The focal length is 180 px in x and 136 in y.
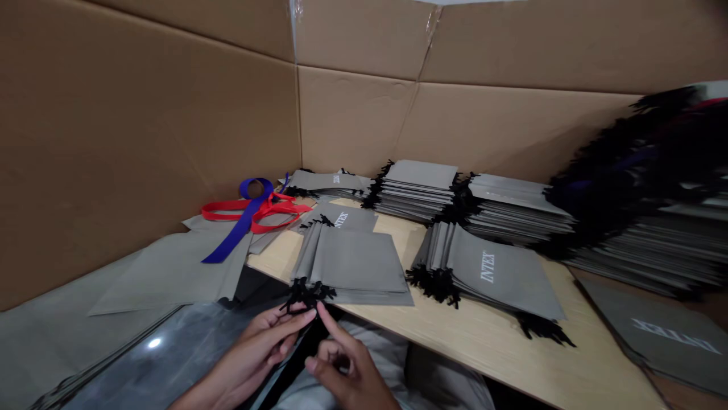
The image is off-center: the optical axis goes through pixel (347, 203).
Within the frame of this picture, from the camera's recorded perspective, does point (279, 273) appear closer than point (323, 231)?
Yes

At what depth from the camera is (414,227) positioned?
1.673ft

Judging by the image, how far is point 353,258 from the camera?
14.26 inches

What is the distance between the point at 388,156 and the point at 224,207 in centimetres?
58.8

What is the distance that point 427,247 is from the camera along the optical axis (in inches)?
14.72

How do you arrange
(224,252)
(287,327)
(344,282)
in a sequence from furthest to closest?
(224,252) > (344,282) > (287,327)

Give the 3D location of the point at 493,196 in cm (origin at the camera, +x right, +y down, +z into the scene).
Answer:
(37.1, -2.4, 45.3)

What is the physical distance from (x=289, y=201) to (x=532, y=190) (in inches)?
26.11

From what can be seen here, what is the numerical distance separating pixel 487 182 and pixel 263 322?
66.1cm

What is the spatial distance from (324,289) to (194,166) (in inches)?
24.79

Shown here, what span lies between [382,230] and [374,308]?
0.773ft

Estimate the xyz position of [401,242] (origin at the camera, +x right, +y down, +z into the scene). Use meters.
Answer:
(0.135, 0.131, 0.446)

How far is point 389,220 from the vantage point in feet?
1.725

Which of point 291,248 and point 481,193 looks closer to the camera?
point 291,248

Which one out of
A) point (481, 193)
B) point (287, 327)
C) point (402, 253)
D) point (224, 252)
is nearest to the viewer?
point (287, 327)

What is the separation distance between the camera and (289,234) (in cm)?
42.8

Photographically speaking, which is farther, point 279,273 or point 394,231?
point 394,231

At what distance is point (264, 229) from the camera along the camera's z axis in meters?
0.423

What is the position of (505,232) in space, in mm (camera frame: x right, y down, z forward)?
(387, 95, 438)

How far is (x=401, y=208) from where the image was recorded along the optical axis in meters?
0.506

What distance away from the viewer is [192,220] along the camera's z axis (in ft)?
1.302

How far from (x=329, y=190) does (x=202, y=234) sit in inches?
14.23

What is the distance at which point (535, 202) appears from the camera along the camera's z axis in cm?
42.8
